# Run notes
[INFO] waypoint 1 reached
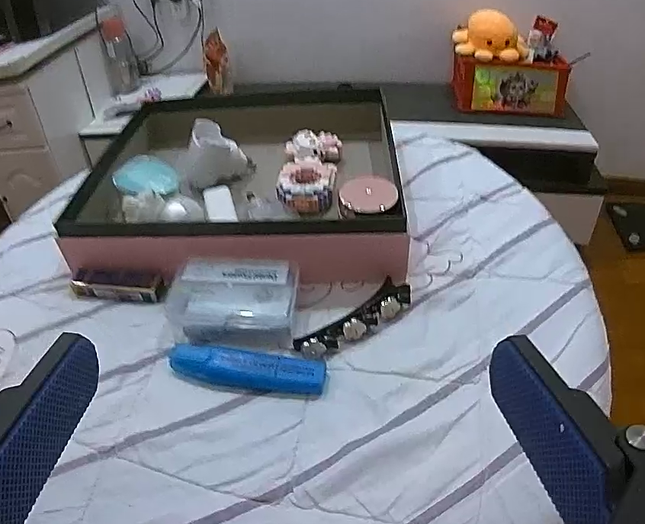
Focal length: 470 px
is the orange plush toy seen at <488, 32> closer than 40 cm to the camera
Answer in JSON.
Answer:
{"estimate": false}
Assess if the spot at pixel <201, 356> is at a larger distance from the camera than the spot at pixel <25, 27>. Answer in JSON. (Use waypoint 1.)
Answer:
{"estimate": false}
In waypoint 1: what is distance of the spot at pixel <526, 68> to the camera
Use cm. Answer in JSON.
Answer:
{"estimate_cm": 112.0}
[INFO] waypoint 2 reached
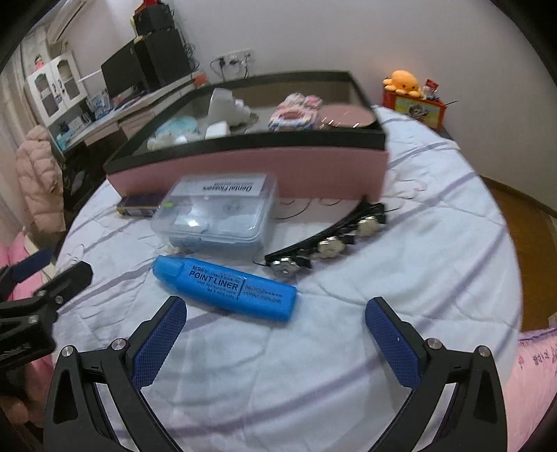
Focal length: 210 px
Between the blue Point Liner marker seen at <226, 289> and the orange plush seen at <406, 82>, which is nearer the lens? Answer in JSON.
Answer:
{"estimate": "blue Point Liner marker"}
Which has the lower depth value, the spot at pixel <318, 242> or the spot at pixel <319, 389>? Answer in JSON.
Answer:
{"estimate": "spot at pixel <319, 389>"}
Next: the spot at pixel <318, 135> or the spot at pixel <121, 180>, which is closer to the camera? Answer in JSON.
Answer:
{"estimate": "spot at pixel <318, 135>"}
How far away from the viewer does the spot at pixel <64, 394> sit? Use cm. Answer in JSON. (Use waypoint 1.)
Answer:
{"estimate_cm": 9.0}
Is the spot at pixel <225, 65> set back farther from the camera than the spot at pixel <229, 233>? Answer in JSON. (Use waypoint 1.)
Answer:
{"estimate": true}
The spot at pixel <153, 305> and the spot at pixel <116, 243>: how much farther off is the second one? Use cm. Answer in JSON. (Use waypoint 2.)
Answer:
{"estimate_cm": 4.5}
